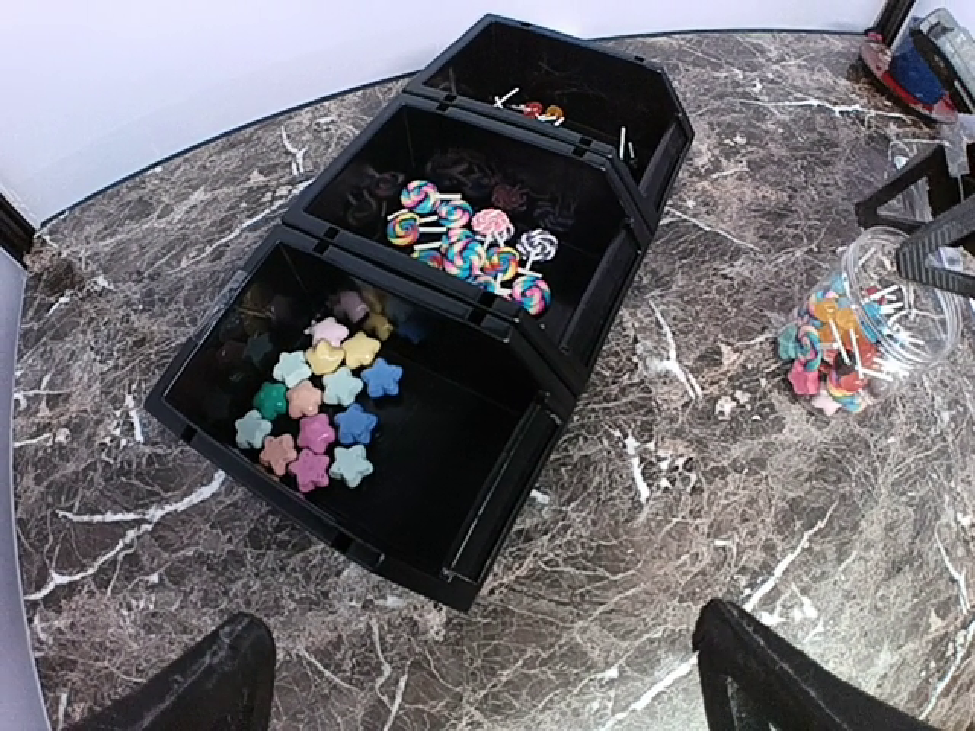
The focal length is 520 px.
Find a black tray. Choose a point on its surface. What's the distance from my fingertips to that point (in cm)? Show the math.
Where the fingertips would meet: pixel (487, 644), depth ≈ 9.2 cm
Black tray: pixel (473, 427), depth ≈ 29.0 cm
Ahead = object depth - fingertip depth = 29.0 - 9.2 = 19.8 cm
Right of the fingertips ≈ -0.3 cm
Down from the fingertips ≈ -2.1 cm
Straight-line distance = sqrt(ahead^2 + right^2 + down^2) = sqrt(19.8^2 + (-0.3)^2 + (-2.1)^2) = 19.9 cm
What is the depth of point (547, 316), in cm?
31.9
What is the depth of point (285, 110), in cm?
44.5
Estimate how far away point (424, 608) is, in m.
0.254
